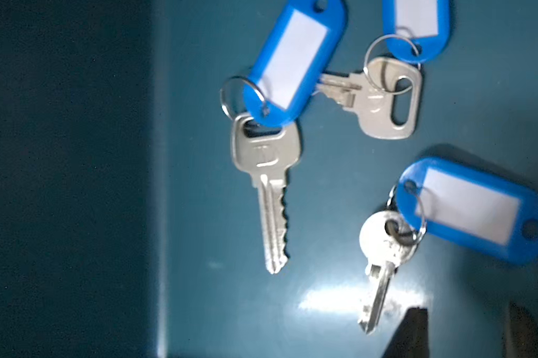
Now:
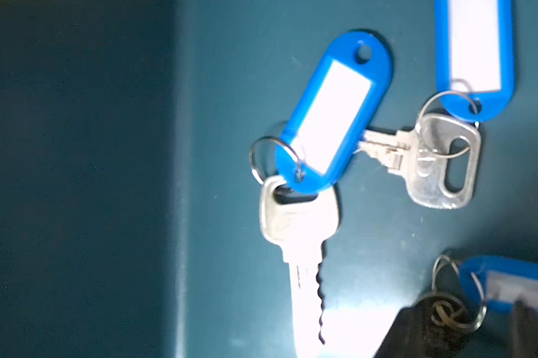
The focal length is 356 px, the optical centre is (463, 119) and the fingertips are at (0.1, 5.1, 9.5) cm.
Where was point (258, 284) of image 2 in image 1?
[232, 214]
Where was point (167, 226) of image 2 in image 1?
[149, 160]
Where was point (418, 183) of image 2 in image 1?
[368, 118]
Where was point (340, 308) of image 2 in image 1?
[304, 230]
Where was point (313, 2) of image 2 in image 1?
out of view
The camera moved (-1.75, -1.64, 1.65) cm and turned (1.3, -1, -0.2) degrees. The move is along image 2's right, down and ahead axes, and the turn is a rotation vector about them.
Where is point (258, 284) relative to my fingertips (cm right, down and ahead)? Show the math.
Match in image 1: (232, 214)
Lens distortion: small
Without the rotation = (232, 214) rotated by (-1.3, 1, 0.2) degrees = (239, 221)
Disparity in y = 221 - 284 = -63 px
Pixels from centre = 221 - 119 = 102 px
Depth = (focal length * move down - pixels from centre * move ahead) / disparity = (356 * (-1.64) - 102 * 1.65) / (-63) = (-583.84 - 168.3) / (-63) = -752.14 / (-63) = 11.9 cm
Right of the camera ≈ -6.8 cm
Down from the camera ≈ 5.1 cm
From the fingertips = (right, down, depth) - fingertips = (-6.8, 5.1, 11.9) - (0.1, 5.1, 9.5) = (-6.9, 0.0, 2.4) cm
Would closing now pinch that exact spot? no
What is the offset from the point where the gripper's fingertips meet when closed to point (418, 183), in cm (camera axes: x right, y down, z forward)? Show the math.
Match in image 1: (368, 118)
Lens distortion: small, but non-square pixels can throw off triangulation
Estimated depth ≈ 11.1 cm
Right of the camera = (x - centre x) * depth / focal length = (418 - 463) * 11.1 / 356 = -1.4 cm
Down from the camera = (y - centre y) * depth / focal length = (183 - 119) * 11.1 / 356 = 2.0 cm
From the fingertips = (right, down, depth) - fingertips = (-1.4, 2.0, 11.1) - (0.1, 5.1, 9.5) = (-1.5, -3.1, 1.6) cm
Would closing now pinch that exact spot? no
